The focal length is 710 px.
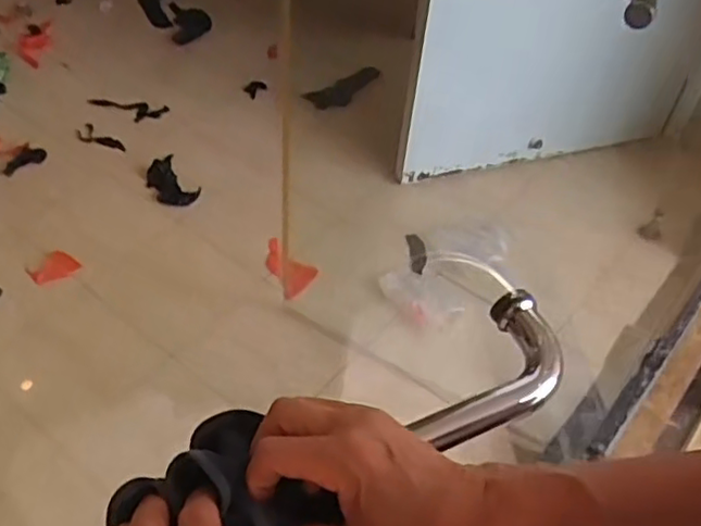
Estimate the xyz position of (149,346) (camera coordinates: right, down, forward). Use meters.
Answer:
(-0.366, 0.151, 1.259)

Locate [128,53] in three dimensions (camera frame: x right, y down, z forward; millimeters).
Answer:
(-511, -483, 1599)

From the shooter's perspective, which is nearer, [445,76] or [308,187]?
[445,76]

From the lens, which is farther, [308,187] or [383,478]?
[308,187]

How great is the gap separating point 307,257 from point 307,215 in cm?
8.2

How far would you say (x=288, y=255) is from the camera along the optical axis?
4.581 ft

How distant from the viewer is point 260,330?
4.260ft

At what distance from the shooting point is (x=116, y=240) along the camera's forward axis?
4.588 feet

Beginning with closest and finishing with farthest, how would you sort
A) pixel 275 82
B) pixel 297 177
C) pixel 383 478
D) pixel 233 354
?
pixel 383 478, pixel 233 354, pixel 297 177, pixel 275 82

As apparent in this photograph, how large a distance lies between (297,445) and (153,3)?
1520 mm

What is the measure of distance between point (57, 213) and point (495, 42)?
899 mm

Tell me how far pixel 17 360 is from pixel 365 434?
1.064 meters

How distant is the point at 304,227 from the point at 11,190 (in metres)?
0.612

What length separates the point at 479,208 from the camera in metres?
1.489

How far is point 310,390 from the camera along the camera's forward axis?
4.089 ft

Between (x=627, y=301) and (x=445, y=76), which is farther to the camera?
(x=627, y=301)

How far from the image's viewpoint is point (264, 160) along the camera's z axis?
144.4cm

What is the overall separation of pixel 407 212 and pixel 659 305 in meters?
0.484

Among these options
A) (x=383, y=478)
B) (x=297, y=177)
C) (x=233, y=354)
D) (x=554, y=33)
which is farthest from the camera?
(x=297, y=177)

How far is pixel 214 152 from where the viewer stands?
1497mm

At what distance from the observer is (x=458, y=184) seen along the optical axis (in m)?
1.474

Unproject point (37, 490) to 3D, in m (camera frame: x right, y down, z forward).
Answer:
(-0.483, 0.352, 1.053)

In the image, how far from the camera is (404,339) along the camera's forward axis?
1.289 metres
